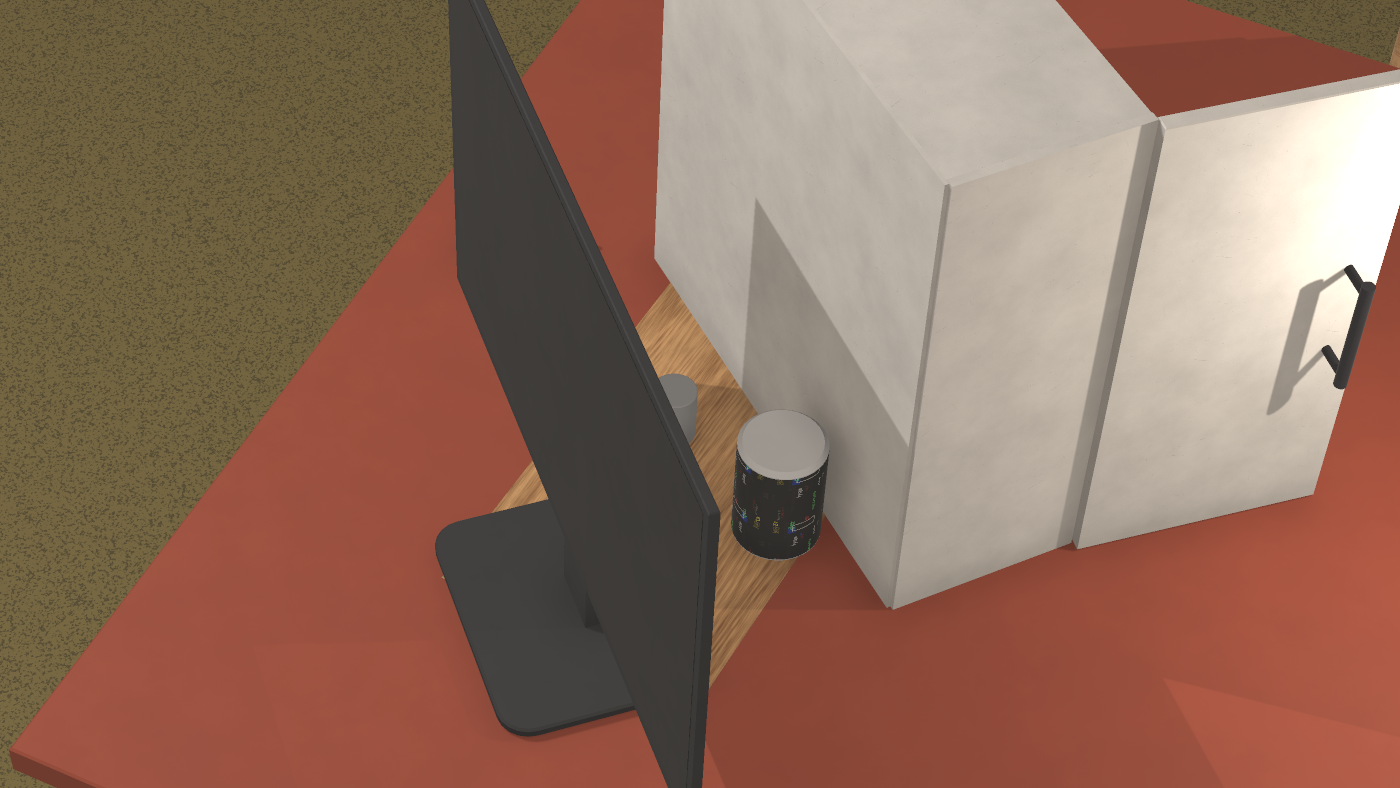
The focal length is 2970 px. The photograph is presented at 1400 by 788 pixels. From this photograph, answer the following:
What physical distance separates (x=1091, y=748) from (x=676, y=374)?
0.470 m

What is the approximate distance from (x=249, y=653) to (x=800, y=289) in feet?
1.711

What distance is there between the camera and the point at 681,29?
2.411 m

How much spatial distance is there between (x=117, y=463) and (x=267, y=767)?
133.8cm

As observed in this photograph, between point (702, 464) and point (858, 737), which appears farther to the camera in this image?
point (702, 464)

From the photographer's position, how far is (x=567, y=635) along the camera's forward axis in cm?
235.1

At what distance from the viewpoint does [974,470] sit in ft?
7.561

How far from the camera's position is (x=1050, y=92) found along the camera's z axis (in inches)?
83.13

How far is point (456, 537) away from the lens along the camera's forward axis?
7.917 feet

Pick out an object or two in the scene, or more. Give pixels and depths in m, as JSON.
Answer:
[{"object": "can", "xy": [779, 484], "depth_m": 2.346}]

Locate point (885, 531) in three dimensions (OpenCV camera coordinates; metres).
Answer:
(0.147, 0.109, 2.345)

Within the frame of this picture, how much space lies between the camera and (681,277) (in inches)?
102.33

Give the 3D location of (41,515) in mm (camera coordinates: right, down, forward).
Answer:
(-773, 143, 3482)

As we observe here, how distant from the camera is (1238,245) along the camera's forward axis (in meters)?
2.212

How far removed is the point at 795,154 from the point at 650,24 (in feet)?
2.050

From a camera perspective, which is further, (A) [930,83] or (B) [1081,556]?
(B) [1081,556]

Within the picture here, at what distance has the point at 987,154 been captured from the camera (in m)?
2.066
